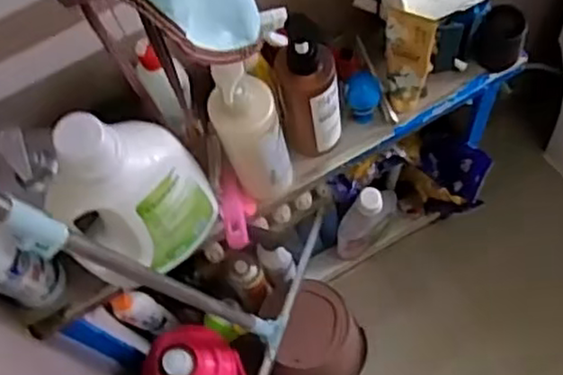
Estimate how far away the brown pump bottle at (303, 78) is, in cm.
80.6
